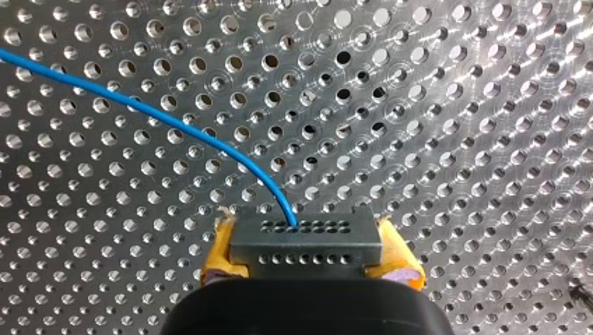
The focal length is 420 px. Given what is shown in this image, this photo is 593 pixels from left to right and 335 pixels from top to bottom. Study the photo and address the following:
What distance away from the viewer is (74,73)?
0.786 feet

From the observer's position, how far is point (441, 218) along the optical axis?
10.49 inches

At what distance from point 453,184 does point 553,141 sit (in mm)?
59

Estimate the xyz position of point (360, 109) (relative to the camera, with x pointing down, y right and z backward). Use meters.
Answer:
(-0.040, 0.036, -0.244)

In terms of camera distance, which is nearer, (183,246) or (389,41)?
(389,41)

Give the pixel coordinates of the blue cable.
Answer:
(175, 124)

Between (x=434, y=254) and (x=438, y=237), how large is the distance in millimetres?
13

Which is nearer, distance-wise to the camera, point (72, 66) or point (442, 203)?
point (72, 66)

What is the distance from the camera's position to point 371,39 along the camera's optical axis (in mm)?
224

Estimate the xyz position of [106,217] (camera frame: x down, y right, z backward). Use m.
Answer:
(0.025, -0.125, -0.277)

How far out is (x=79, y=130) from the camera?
25.3 centimetres

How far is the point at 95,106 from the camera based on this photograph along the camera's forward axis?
9.71 inches

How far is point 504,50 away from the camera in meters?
0.224

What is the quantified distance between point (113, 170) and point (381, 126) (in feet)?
0.549

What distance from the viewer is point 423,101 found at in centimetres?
23.6

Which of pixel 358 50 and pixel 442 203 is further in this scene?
pixel 442 203

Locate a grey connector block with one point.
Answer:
(305, 236)

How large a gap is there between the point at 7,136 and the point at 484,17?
0.281 meters

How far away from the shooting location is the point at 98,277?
297 millimetres
